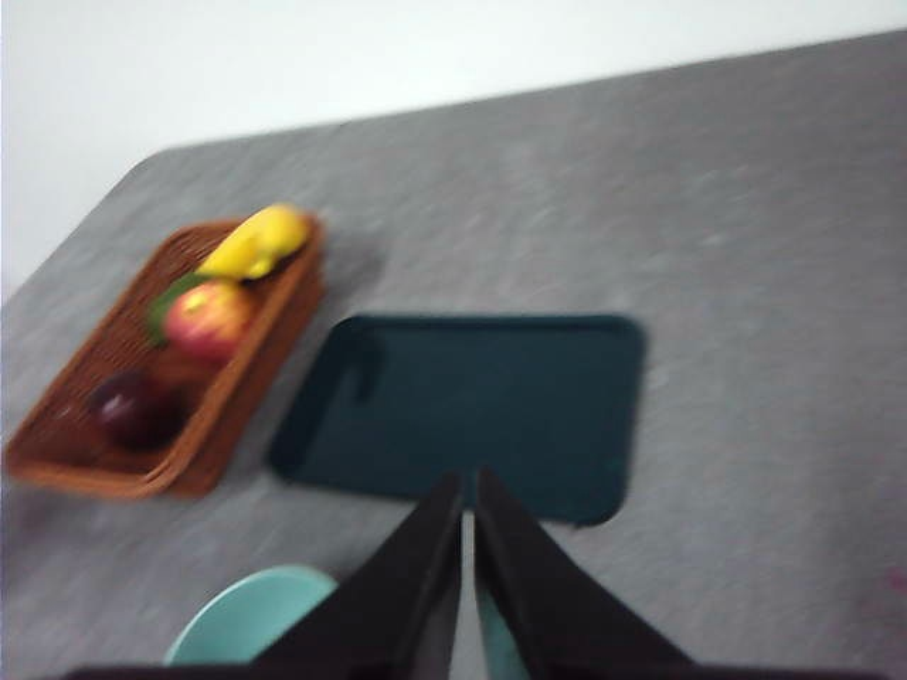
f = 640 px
What's the straight-line gap from fingertip to the dark tray at pixel 468,404?
About 33.7 centimeters from the dark tray at pixel 468,404.

